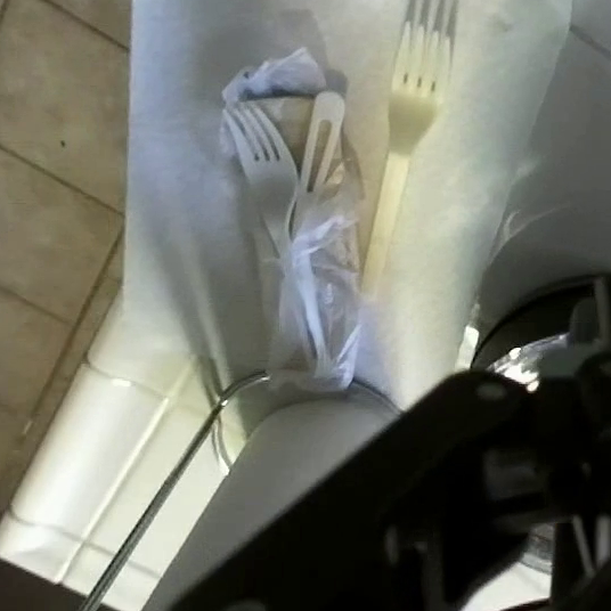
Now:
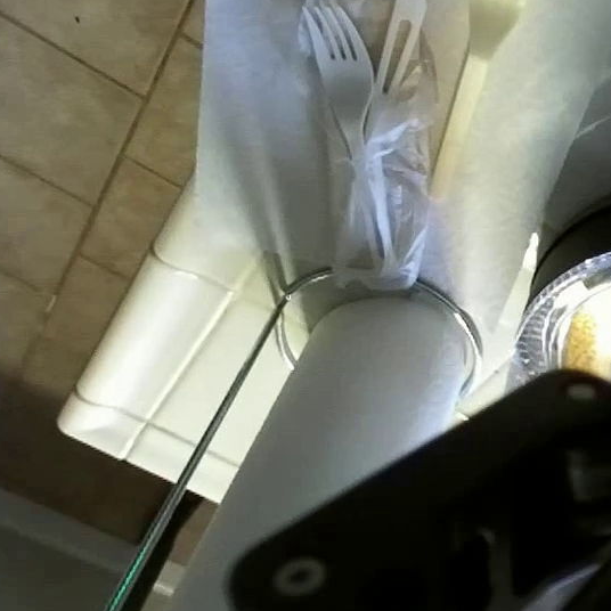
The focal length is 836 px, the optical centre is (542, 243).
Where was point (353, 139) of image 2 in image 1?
[280, 238]
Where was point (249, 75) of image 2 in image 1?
[175, 178]
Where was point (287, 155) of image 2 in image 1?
[217, 257]
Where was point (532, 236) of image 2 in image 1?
[466, 331]
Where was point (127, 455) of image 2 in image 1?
[63, 578]
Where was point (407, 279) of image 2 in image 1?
[342, 380]
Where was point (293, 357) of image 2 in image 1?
[229, 462]
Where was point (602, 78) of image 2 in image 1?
[522, 170]
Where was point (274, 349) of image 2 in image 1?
[210, 455]
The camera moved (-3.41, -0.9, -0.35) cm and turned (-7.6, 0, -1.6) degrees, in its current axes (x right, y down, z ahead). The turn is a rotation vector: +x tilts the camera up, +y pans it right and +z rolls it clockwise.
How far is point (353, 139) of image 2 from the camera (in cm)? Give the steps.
Same point in image 1: (280, 238)
Lens distortion: small
Without the rotation = (280, 238) rotated by (7.6, 0, 1.6) degrees = (279, 119)
Parallax in x = 279 - 353 = -74 px
Pixels from centre = 279 - 542 = -263 px
Depth = (focal length * move right - pixels from centre * move ahead) / parallax = (836 * (-3.41) - (-263) * (-0.35)) / (-74) = (-2850.76 - 92.05) / (-74) = -2942.81 / (-74) = 39.8 cm
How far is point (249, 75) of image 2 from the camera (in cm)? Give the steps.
Same point in image 1: (175, 178)
Lens distortion: small
Without the rotation = (175, 178) rotated by (7.6, 0, 1.6) degrees = (171, 54)
Parallax in x = 171 - 249 = -78 px
Pixels from centre = 171 - 542 = -371 px
Depth = (focal length * move right - pixels from centre * move ahead) / parallax = (836 * (-3.41) - (-371) * (-0.35)) / (-78) = (-2850.76 - 129.85) / (-78) = -2980.61 / (-78) = 38.2 cm
